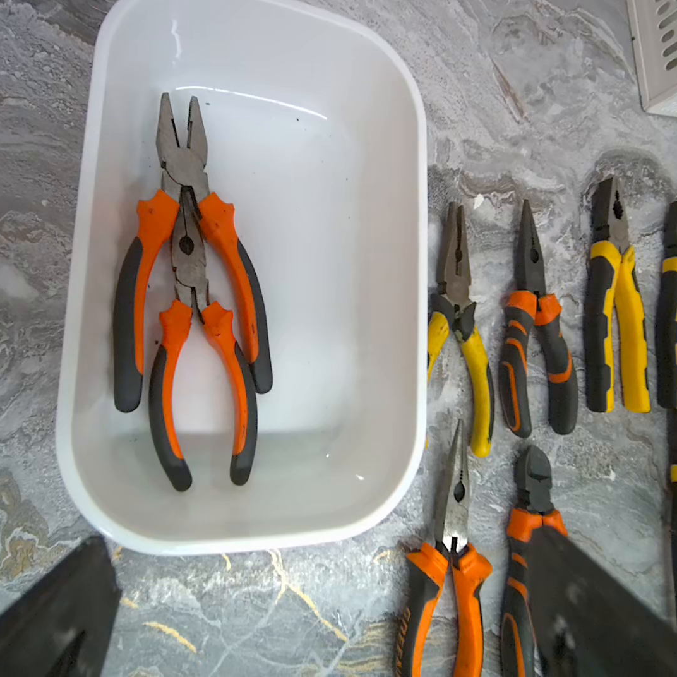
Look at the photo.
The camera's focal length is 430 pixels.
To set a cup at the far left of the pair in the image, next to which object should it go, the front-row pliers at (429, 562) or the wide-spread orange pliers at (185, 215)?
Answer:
the wide-spread orange pliers
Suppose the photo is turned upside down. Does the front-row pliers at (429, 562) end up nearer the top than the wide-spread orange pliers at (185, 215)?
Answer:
yes
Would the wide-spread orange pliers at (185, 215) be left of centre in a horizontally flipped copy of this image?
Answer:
no
